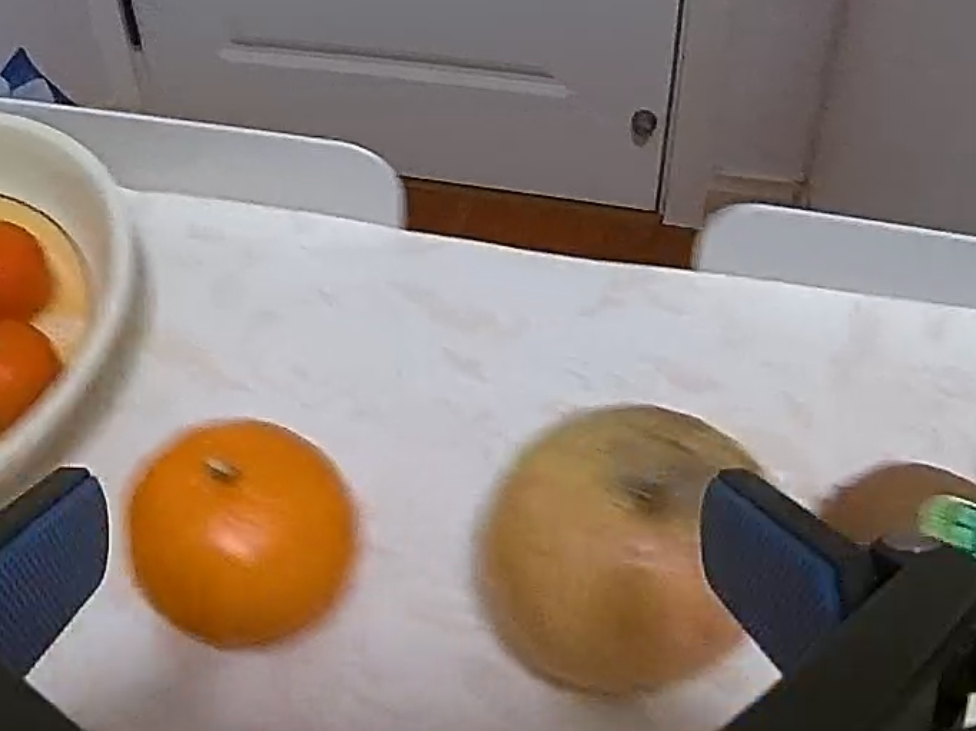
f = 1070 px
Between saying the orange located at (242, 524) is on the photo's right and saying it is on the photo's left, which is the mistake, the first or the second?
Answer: The first
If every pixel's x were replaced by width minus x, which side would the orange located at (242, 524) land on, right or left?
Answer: Right
